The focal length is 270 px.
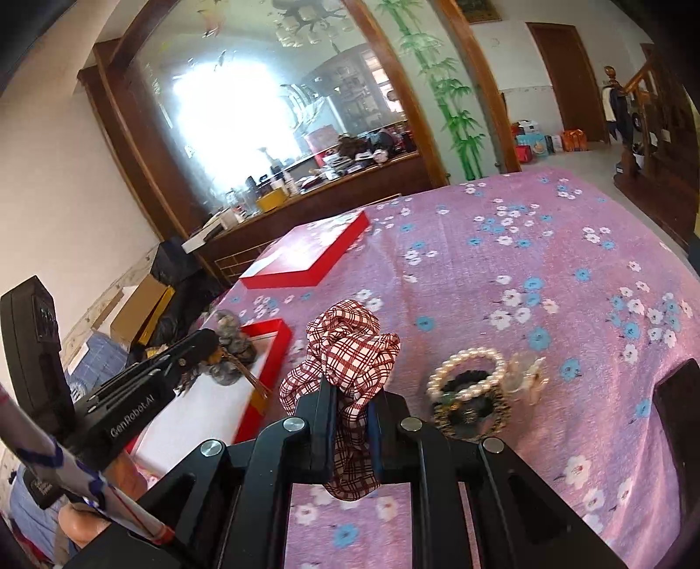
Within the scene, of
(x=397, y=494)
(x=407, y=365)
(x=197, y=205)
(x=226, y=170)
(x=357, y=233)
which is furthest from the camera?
(x=197, y=205)

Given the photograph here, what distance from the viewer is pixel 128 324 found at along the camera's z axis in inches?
34.69

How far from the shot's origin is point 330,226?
59.7 centimetres

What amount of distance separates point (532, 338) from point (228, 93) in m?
1.322

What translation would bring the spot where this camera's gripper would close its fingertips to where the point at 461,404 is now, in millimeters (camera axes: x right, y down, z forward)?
(89, 43, 55)

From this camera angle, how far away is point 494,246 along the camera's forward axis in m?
0.343

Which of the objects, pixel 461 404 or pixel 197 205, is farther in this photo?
pixel 197 205

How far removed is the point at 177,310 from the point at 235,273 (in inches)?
13.74

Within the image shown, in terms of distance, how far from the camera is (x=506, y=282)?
0.279m

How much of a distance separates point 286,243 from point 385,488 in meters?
0.574

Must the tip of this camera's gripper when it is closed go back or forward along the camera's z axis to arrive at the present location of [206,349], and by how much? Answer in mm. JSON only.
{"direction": "forward", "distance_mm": 48}

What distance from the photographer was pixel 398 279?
0.378 m

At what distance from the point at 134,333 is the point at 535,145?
4487mm

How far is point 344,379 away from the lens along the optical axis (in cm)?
10.1

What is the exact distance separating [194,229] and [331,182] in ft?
2.985

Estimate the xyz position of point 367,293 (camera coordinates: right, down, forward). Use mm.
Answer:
(32, -13, 389)

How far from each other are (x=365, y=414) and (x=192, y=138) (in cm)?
149.8

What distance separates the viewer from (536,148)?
251.8 cm

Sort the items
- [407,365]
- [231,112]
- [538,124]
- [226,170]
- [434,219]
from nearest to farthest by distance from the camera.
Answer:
[407,365], [434,219], [231,112], [226,170], [538,124]

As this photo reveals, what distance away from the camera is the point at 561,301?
8.63 inches

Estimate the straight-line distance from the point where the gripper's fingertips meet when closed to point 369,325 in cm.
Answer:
2.7

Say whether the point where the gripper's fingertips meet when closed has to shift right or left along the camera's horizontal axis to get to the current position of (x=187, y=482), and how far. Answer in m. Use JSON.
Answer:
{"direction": "left", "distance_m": 0.044}

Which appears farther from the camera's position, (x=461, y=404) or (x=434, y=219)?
(x=434, y=219)

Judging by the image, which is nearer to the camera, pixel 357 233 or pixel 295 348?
pixel 295 348

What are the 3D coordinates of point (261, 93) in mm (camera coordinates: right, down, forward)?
(-340, -841, 804)

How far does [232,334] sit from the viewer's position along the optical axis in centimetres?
34.6

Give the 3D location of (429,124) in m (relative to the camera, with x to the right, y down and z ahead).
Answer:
(0.280, -0.593, 0.723)
